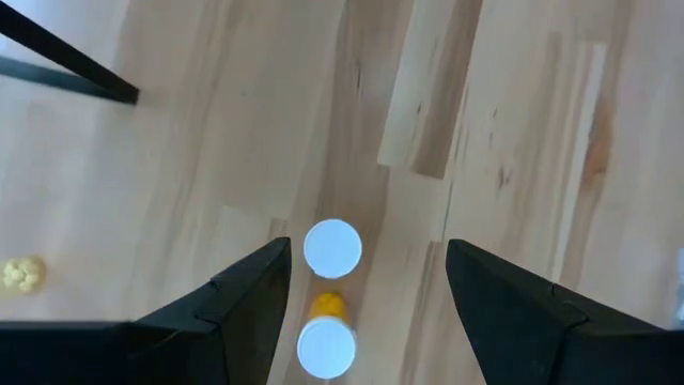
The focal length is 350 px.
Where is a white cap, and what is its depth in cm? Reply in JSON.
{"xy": [333, 247], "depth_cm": 15.1}
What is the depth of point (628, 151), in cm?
21.8
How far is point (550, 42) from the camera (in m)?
0.22
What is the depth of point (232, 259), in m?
0.21
